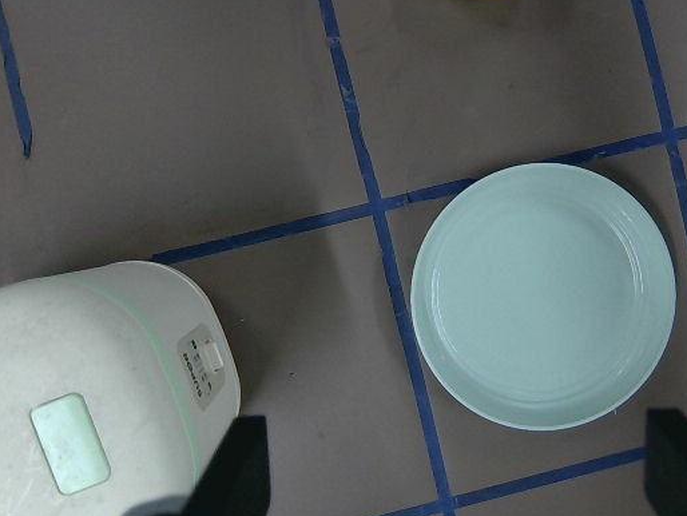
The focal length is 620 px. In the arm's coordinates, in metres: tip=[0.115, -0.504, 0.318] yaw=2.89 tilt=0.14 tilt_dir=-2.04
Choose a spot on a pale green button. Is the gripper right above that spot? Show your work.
Pale green button: pixel (75, 455)
Spot straight below the gripper: (412, 297)
Gap right in the picture ~ -0.166 m
Gap up in the picture ~ -0.054 m
Picture right, in the arm's axes = (cos(yaw), sin(yaw)) = (cos(2.89), sin(2.89)) = (-0.969, 0.249)
Picture up, in the arm's axes = (-sin(yaw), cos(yaw)) = (-0.249, -0.969)
Move = gap right * picture right + gap up * picture up = -0.166 * (-0.969, 0.249) + (-0.054) * (-0.249, -0.969) = (0.174, 0.011) m
Goal = tip + move = (0.115, -0.504) + (0.174, 0.011) = (0.289, -0.493) m
Length of the move = sqrt(0.174**2 + 0.011**2) = 0.174 m
Lined up (within 0.02 m)? 0.174 >= 0.02, so no
